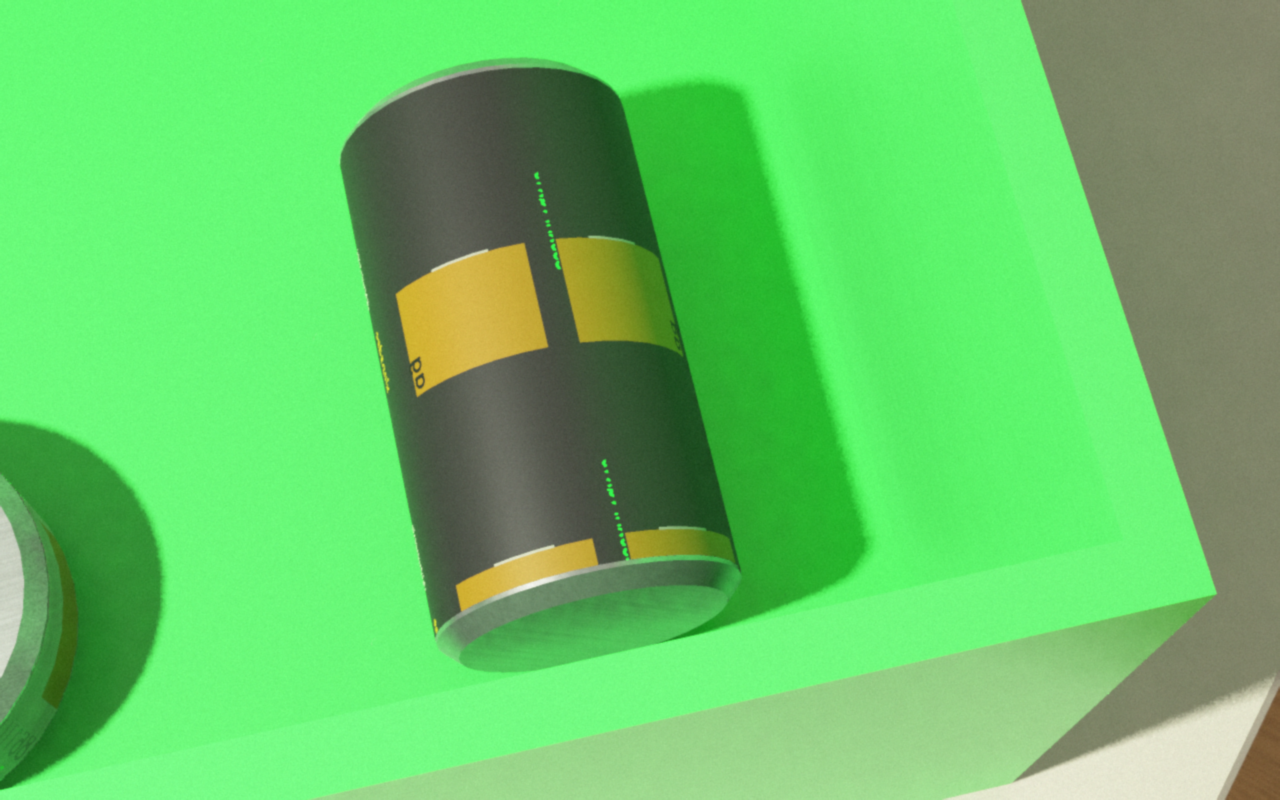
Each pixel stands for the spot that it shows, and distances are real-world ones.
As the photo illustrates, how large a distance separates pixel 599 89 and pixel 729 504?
10.0 cm

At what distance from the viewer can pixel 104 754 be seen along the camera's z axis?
0.46 metres

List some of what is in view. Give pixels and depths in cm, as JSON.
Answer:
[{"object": "can", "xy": [534, 368], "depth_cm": 42.6}]

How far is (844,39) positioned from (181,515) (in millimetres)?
187

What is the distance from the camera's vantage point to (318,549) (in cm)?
48.0

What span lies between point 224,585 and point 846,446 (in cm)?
14.7

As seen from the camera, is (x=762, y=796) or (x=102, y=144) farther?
(x=102, y=144)

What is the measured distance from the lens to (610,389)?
1.401 feet

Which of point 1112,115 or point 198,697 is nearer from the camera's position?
point 198,697

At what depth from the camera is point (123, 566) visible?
479 millimetres

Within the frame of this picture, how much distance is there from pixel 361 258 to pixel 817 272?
0.11 metres

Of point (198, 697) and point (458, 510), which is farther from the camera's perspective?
point (198, 697)

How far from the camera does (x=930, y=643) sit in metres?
0.30

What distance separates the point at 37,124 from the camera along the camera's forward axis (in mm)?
516

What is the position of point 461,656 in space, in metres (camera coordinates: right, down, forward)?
(-0.037, 0.053, 0.436)

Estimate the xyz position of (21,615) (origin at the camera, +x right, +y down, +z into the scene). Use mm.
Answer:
(-130, 45, 439)

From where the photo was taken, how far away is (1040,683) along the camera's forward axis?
0.35 m

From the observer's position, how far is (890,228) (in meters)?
0.42
